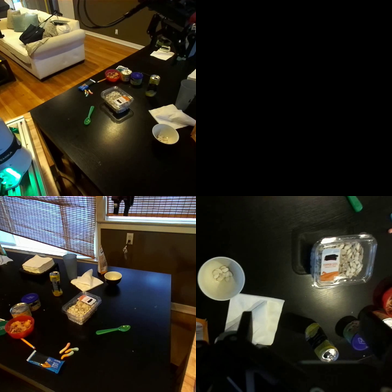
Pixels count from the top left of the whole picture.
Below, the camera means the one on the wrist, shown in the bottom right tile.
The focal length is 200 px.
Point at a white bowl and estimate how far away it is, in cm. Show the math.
Position in the image: (222, 289)
Edges: (201, 290), (240, 266)
Apparent span = sqrt((240 - 201)^2 + (290 - 266)^2) = 46 px
Physical span ≈ 11.7 cm
Distance = focal length * physical span / apparent span = 200 * 11.7 / 46 = 50.9 cm
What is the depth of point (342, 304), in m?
0.679
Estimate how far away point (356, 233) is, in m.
0.593
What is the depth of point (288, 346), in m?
0.696
